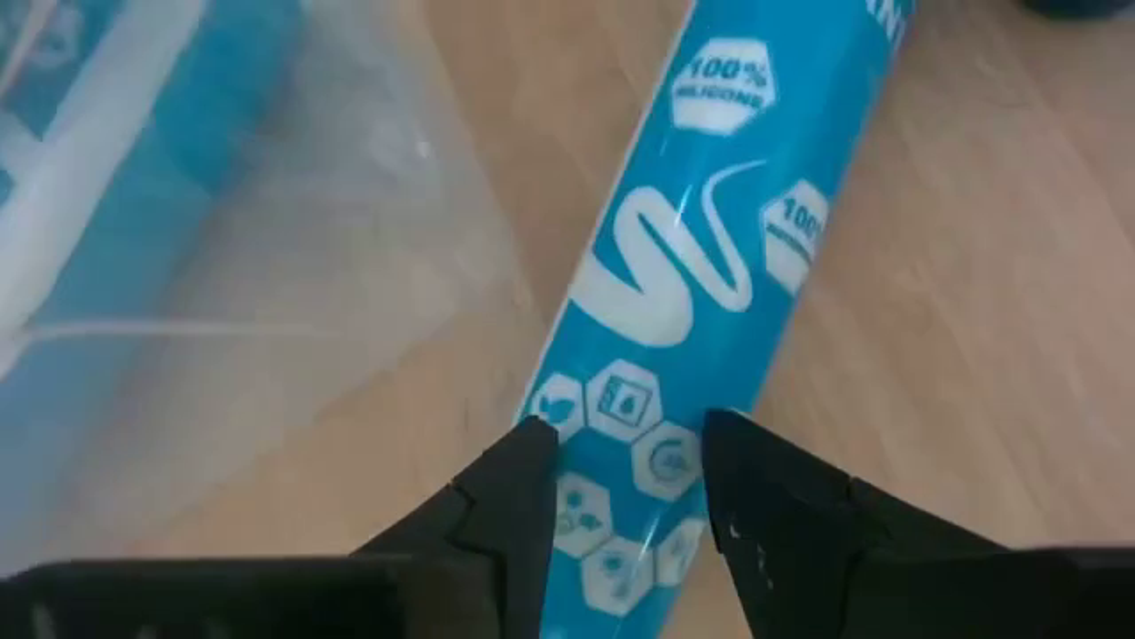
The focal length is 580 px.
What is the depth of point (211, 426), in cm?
17.1
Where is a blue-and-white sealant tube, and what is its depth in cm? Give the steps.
Position in the image: (699, 256)
Edges: (581, 259), (777, 338)
Span in the image = sqrt((777 - 581)^2 + (338 - 259)^2) = 211 px
True span: about 4.1 cm
Depth = focal length * true span / span in the image = 580 * 4.1 / 211 = 11.3 cm
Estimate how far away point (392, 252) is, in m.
0.168
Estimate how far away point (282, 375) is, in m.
0.169
